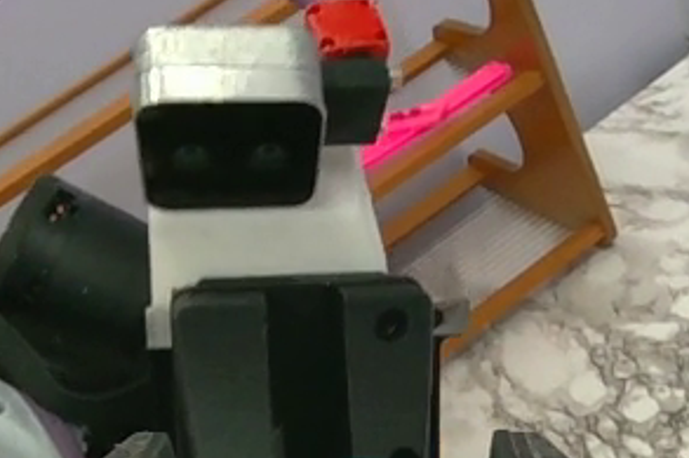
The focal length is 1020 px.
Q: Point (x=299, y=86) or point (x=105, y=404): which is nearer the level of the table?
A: Point (x=105, y=404).
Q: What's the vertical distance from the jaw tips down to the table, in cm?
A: 36.4 centimetres.
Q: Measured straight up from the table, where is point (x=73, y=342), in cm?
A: 31.9 centimetres.
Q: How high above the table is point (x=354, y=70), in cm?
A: 37.1 centimetres.
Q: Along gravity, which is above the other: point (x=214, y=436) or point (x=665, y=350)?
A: Point (x=214, y=436).
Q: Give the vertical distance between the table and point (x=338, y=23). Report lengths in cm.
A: 37.7 centimetres.
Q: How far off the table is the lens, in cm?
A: 45.7 centimetres.
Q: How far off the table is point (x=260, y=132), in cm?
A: 37.3 centimetres.
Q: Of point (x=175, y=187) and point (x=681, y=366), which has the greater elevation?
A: Point (x=175, y=187).
